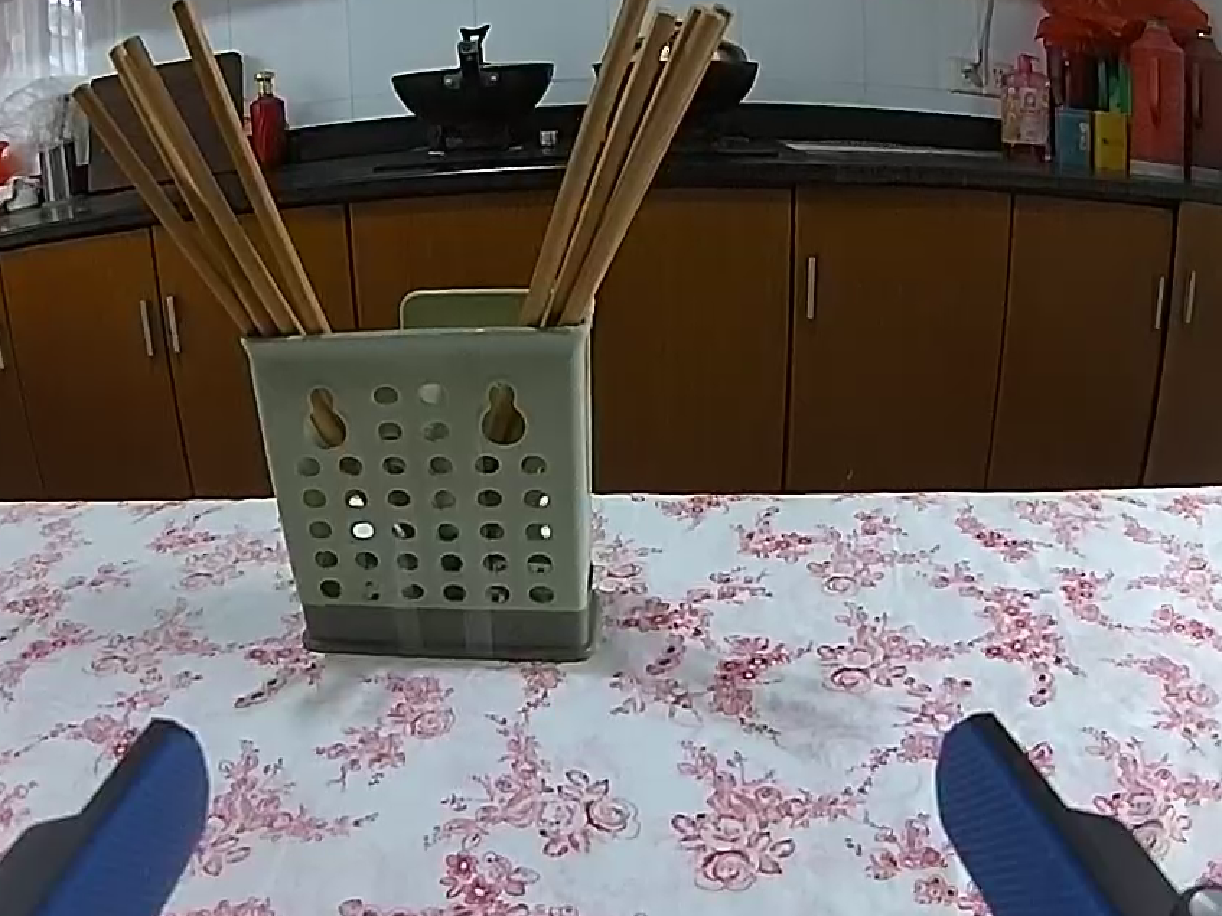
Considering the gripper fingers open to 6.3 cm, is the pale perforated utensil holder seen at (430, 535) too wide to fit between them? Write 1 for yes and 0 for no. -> 1
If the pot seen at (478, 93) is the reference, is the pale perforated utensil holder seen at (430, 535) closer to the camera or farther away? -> Closer.
